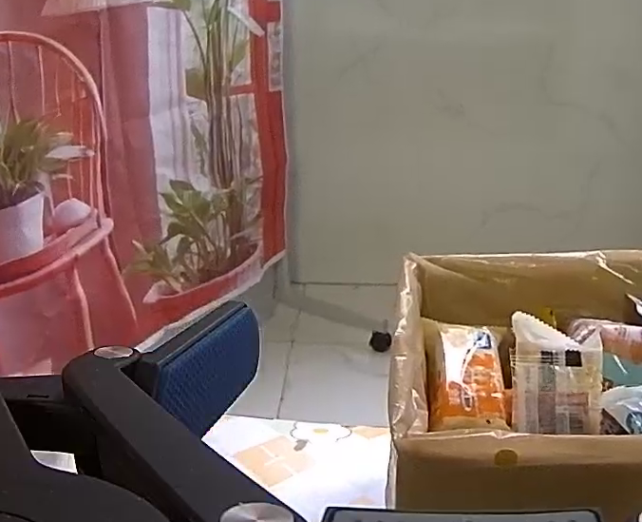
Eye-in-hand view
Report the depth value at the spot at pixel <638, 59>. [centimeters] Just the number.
157.3

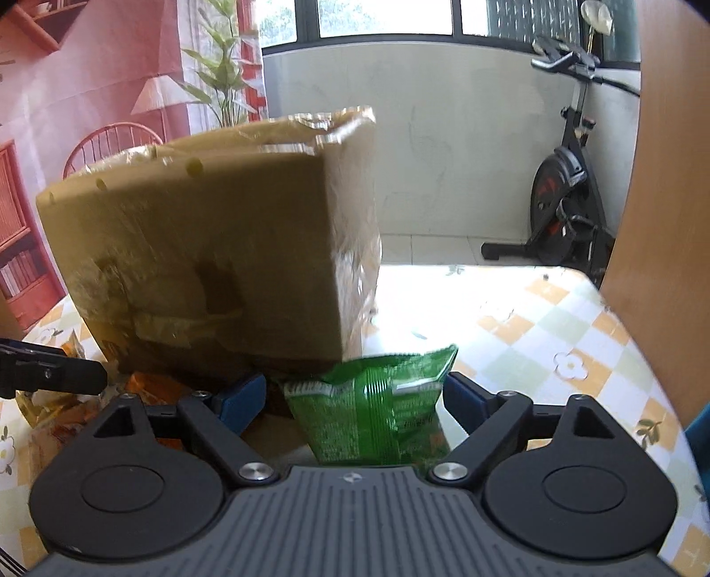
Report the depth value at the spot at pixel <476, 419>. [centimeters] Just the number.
10.0

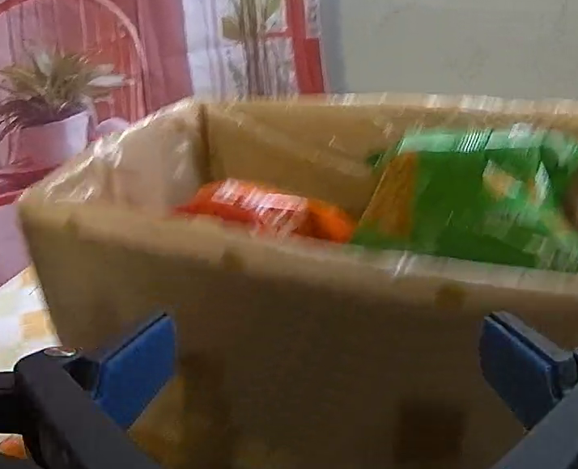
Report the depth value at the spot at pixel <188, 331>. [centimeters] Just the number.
27.4

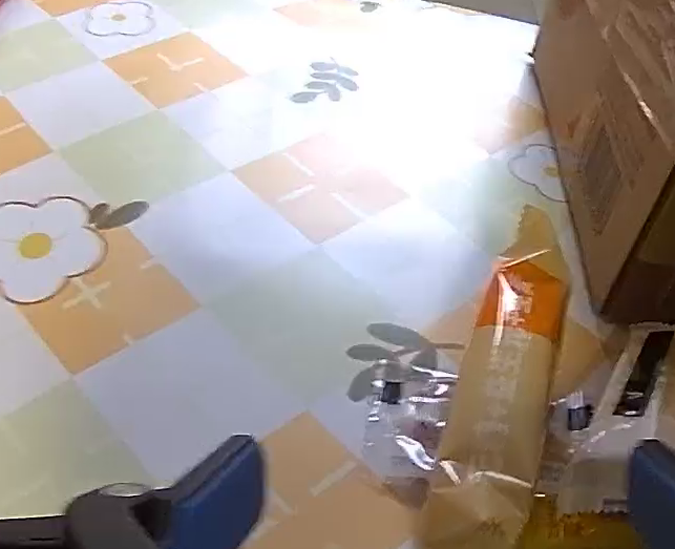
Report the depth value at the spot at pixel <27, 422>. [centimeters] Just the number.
24.0

